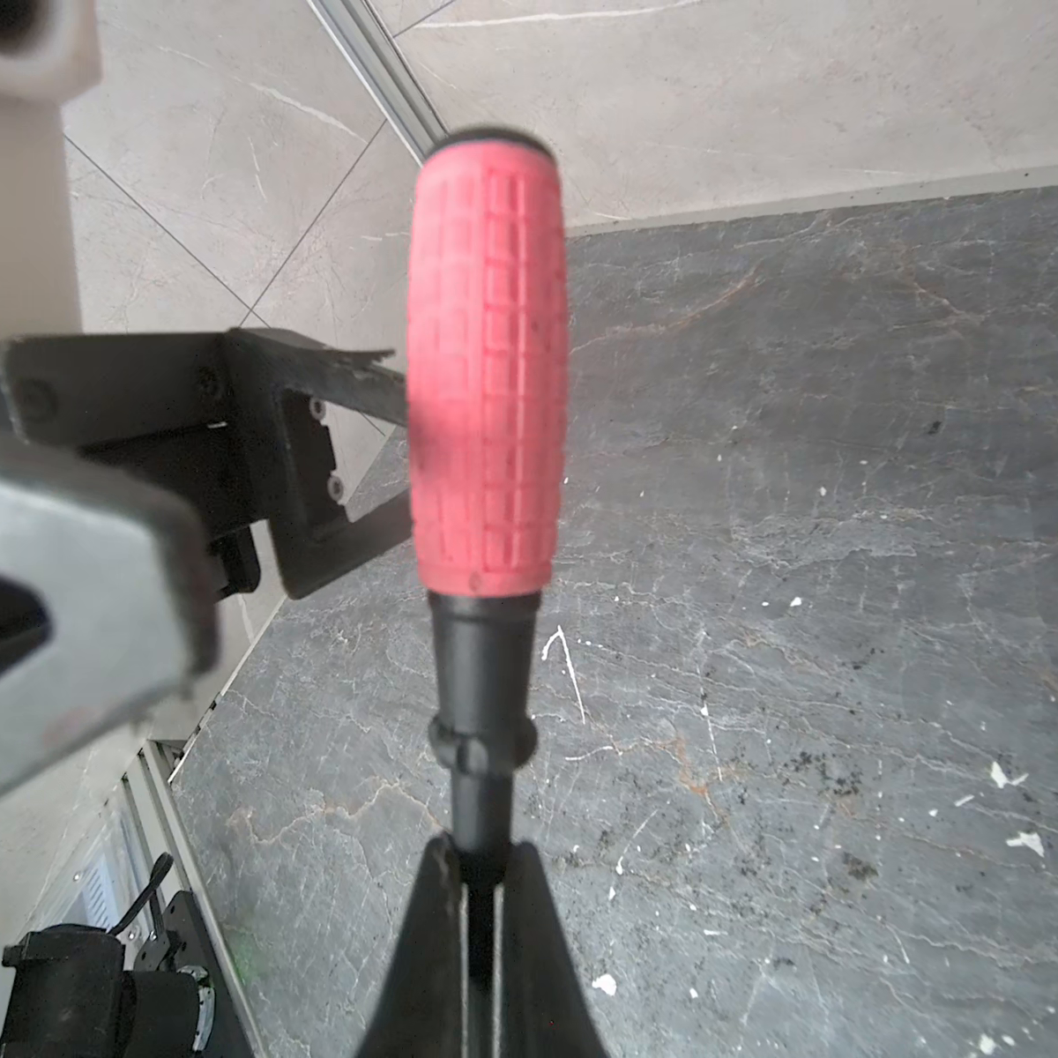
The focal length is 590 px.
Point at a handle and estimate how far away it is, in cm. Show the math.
Position in the image: (485, 273)
Edges: (408, 363), (566, 363)
Span in the image = 566 - 408 = 158 px
True span: about 2.0 cm
Depth = focal length * true span / span in the image = 590 * 2.0 / 158 = 7.5 cm
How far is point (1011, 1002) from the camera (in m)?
0.224
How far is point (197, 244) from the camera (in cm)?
60.0
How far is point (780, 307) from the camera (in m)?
0.446
